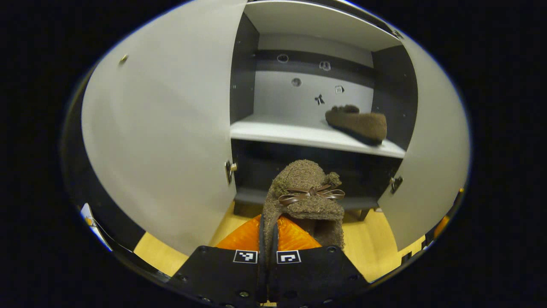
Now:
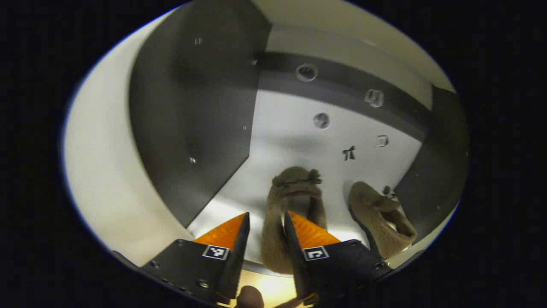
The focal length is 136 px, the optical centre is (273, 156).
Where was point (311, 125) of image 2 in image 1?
[290, 85]
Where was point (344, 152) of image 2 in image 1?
[316, 99]
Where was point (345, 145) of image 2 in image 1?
[314, 95]
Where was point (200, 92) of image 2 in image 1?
[240, 59]
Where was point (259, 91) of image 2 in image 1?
[257, 71]
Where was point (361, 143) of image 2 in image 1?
[325, 92]
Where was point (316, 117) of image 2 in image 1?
[292, 81]
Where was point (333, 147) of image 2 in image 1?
[307, 96]
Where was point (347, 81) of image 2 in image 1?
[306, 59]
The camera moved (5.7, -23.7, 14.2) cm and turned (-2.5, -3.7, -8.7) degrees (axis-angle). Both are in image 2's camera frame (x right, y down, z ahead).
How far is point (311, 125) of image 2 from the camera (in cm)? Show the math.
In image 1: (290, 85)
Lens distortion: too large to triangulate
Depth ≈ 30.9 cm
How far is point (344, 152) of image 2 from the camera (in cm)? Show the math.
In image 1: (316, 99)
Lens distortion: too large to triangulate
Depth ≈ 32.5 cm
